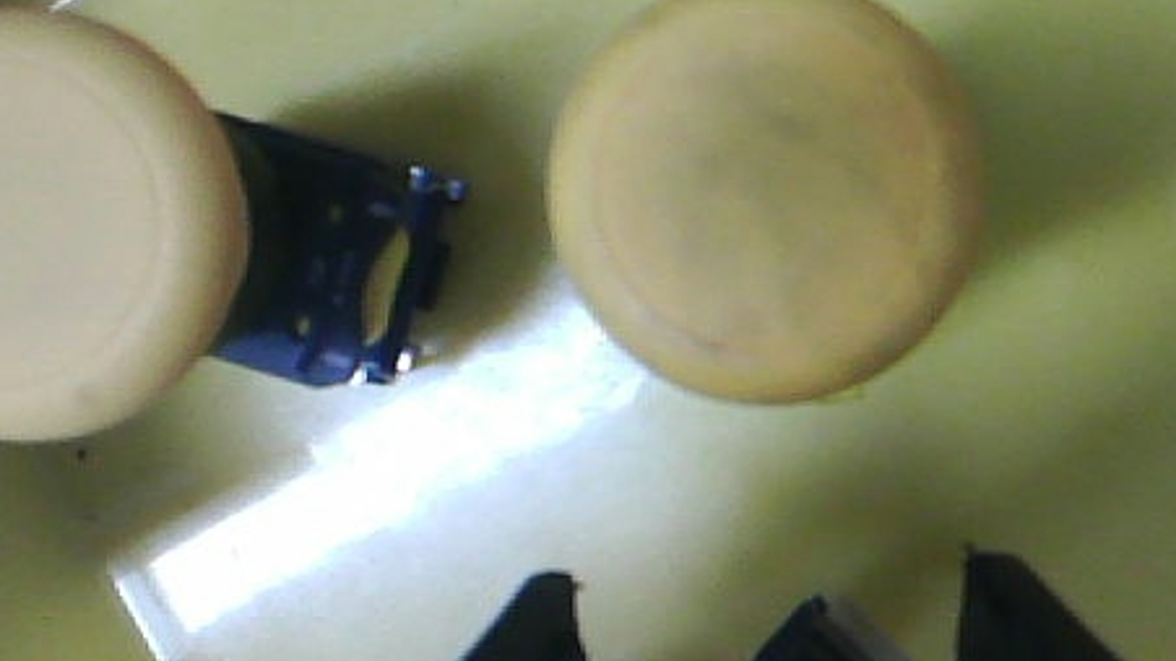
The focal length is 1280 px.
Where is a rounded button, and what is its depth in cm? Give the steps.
Pixel: (89, 191)
Edges: (93, 24), (93, 430)
Size in pixels = 430 - 24 = 406 px
True size ≈ 3.7 cm
Depth = focal length × true size / size in pixels = 1280 × 3.7 / 406 = 11.7 cm
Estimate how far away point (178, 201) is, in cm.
11.5
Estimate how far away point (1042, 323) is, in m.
0.189
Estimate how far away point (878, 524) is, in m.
0.189
